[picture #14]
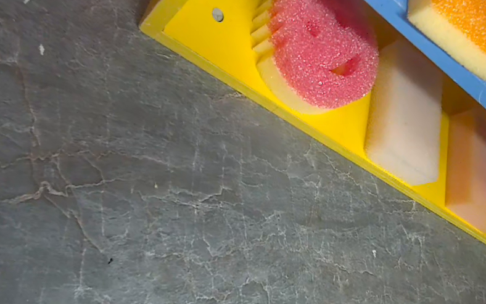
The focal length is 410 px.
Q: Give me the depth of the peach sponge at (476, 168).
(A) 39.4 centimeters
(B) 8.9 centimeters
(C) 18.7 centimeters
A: A
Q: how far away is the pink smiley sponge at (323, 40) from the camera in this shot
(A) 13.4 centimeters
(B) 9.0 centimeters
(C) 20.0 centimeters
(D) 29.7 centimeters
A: D
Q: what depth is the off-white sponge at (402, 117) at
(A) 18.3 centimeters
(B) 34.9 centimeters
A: B
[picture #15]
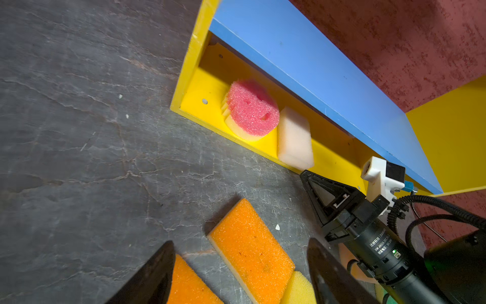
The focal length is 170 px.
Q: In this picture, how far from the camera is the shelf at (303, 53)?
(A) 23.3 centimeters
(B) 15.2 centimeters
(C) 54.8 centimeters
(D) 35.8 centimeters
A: A
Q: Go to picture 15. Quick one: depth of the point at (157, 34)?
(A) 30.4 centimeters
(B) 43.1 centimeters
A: A
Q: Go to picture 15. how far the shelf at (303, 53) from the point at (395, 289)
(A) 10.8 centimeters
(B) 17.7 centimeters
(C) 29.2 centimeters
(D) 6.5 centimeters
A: C
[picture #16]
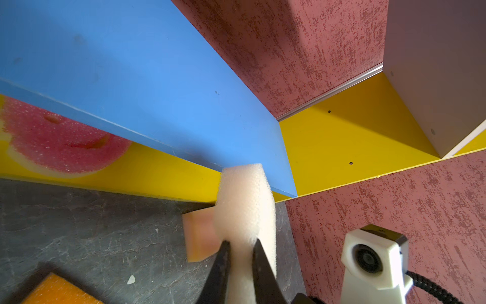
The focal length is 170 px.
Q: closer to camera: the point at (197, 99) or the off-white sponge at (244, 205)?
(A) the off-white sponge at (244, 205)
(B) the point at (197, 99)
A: A
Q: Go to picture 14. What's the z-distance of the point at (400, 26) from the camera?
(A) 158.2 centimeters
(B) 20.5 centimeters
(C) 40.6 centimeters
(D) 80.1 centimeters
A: B
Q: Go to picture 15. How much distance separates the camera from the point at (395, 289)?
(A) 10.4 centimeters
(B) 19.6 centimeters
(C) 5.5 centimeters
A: B
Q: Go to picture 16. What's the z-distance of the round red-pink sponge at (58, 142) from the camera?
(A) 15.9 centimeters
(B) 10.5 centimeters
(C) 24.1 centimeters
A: A
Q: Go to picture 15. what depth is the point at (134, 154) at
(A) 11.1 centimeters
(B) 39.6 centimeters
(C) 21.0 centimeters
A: C
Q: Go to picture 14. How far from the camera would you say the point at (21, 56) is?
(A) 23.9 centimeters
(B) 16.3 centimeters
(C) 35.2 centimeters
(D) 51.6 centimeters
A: A
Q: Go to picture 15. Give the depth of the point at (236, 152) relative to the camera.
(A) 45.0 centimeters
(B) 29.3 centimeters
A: B
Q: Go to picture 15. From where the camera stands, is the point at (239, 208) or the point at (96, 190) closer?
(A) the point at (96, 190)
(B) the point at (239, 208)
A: A
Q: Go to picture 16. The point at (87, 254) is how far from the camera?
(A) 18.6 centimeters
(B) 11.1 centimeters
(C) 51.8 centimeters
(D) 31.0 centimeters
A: A
